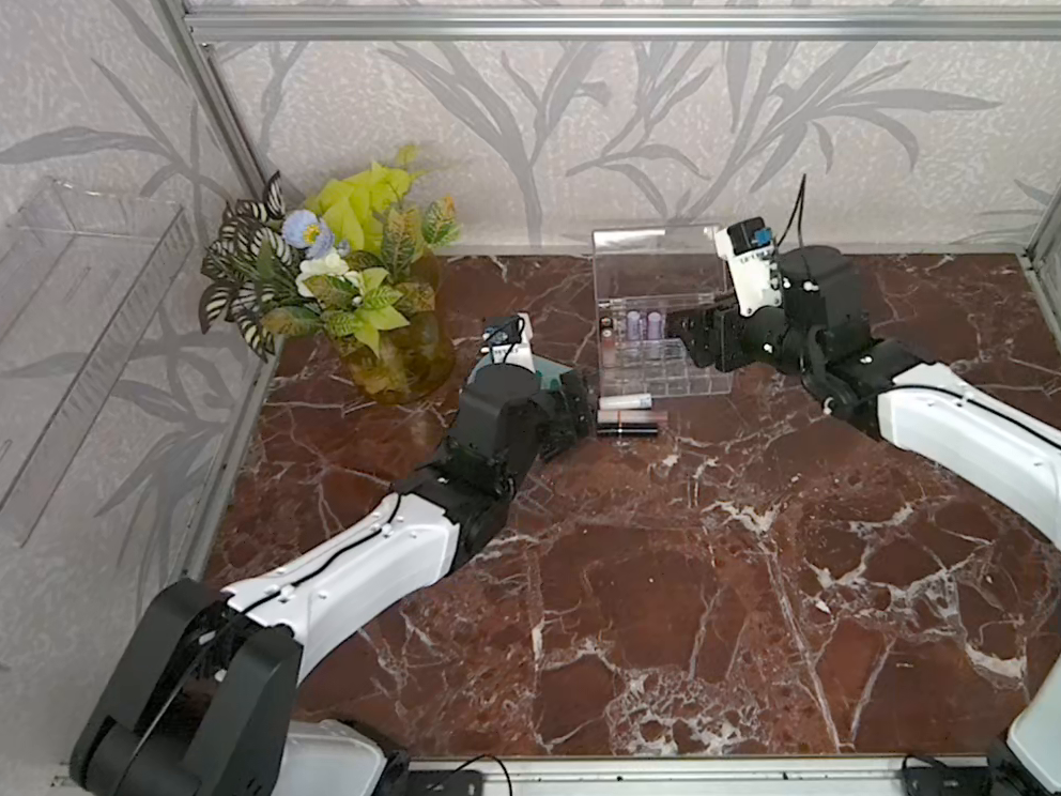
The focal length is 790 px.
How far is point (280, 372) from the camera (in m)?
1.09
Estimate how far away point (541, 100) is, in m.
1.07
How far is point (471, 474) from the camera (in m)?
0.68
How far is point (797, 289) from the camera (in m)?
0.69
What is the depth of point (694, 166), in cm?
116.2
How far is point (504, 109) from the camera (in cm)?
108.4
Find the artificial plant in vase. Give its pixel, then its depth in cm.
(353, 264), 90.5 cm
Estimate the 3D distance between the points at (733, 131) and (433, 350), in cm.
51.8
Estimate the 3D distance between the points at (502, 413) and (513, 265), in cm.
60.1
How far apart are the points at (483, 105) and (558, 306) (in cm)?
30.4
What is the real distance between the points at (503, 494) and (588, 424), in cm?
15.3
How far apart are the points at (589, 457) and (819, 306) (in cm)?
43.3
